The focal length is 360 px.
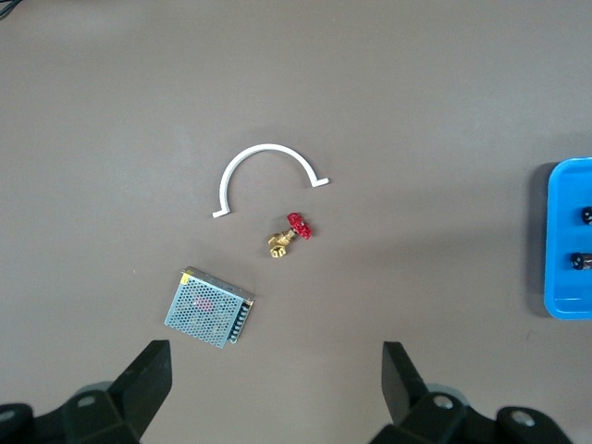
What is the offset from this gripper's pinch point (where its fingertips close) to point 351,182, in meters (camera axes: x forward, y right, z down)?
(0.439, 0.098, -0.135)

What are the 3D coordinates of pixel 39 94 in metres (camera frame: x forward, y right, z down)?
(0.604, -0.441, -0.223)

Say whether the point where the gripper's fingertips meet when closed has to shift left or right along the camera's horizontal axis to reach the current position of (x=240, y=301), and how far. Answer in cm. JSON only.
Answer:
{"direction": "left", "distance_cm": 8.9}

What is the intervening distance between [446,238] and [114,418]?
0.60 meters

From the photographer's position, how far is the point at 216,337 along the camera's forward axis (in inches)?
24.30

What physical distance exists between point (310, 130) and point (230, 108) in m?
0.14

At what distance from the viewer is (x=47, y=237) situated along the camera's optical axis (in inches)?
24.99

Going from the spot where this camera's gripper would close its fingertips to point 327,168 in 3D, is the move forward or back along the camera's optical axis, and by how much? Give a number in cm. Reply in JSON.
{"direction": "forward", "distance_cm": 43.7}

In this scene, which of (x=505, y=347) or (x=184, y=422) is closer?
(x=505, y=347)

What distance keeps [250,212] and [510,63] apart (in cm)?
48.7

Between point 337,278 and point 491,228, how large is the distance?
0.28 metres

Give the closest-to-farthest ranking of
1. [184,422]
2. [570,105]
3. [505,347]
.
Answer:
1. [570,105]
2. [505,347]
3. [184,422]

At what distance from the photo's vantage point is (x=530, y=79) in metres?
0.57

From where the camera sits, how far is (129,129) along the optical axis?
1.987 ft

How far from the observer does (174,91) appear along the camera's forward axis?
595 mm

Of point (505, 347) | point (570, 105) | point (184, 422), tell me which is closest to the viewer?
point (570, 105)

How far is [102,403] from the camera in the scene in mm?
104

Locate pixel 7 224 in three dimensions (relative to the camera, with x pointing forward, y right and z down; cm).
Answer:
(63.4, -52.0, -0.3)

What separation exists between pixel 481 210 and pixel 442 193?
7.2 centimetres

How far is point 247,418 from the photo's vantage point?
0.67m

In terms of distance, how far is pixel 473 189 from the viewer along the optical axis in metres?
0.60

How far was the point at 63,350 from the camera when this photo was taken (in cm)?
66.1

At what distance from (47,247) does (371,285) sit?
58.0 cm

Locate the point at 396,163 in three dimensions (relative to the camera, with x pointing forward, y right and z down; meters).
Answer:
(0.596, 0.162, -0.104)

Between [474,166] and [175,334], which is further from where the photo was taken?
[175,334]

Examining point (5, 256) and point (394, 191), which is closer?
point (394, 191)

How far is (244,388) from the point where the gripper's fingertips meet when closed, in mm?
555
